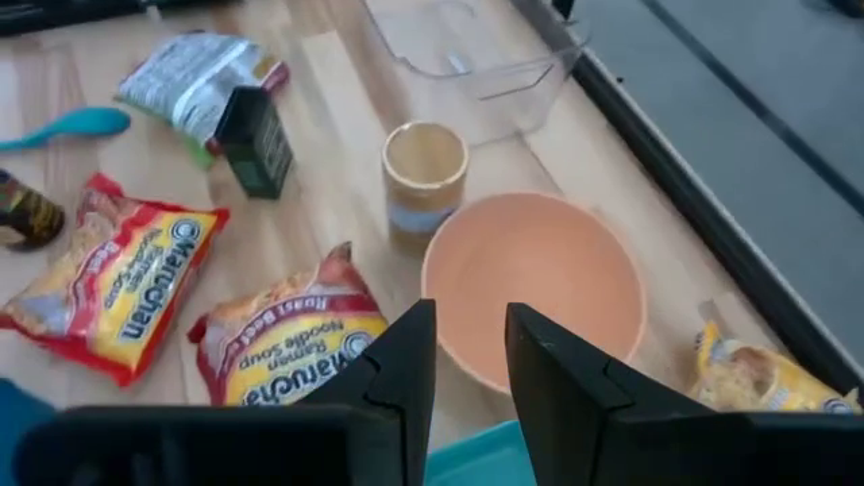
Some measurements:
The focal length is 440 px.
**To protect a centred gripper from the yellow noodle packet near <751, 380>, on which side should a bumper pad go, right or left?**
right

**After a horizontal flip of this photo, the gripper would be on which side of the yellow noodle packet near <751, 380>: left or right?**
right

